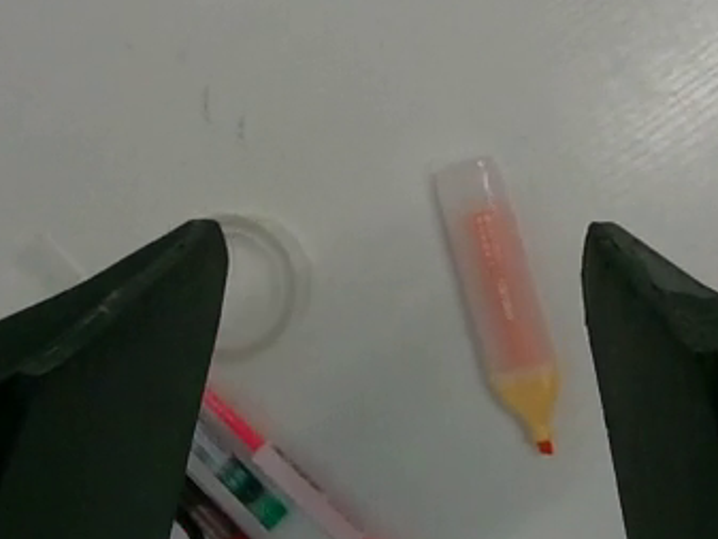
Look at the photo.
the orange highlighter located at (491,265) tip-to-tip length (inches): 4
